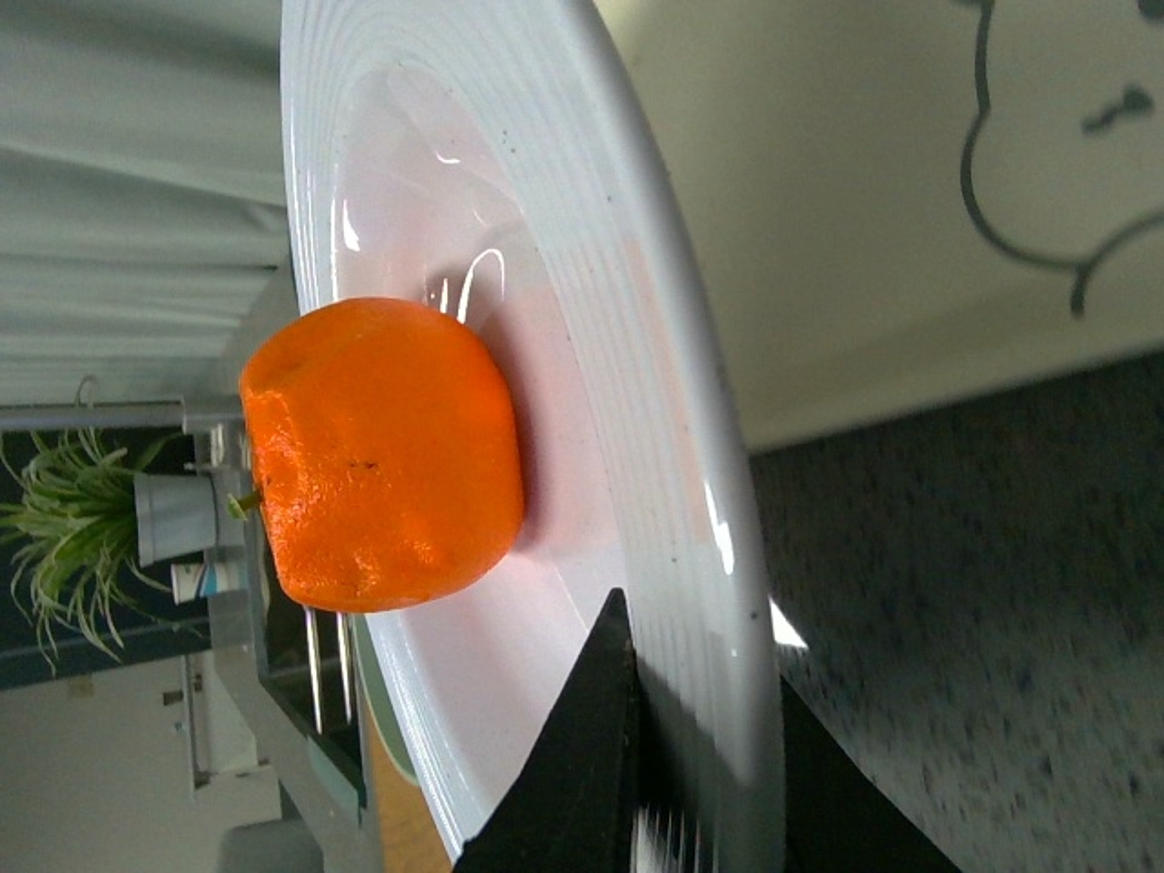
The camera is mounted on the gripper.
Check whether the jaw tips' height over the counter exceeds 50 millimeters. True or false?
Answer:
True.
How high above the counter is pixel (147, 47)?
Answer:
128 millimeters.
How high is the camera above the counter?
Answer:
152 millimeters.
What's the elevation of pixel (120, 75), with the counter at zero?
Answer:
141 millimeters.
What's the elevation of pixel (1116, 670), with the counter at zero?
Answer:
0 millimeters.
